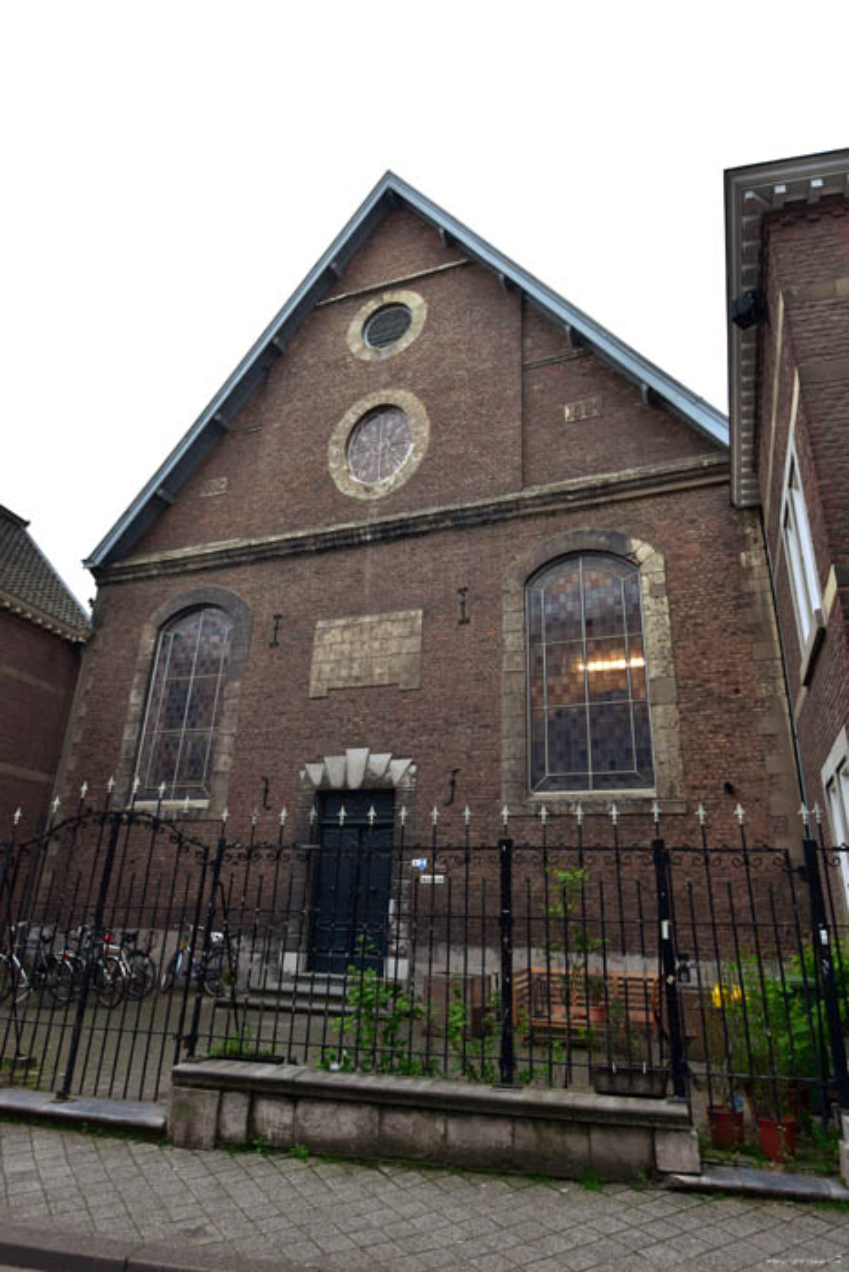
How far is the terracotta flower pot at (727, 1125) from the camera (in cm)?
506.4
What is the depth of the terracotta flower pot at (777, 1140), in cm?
485.9
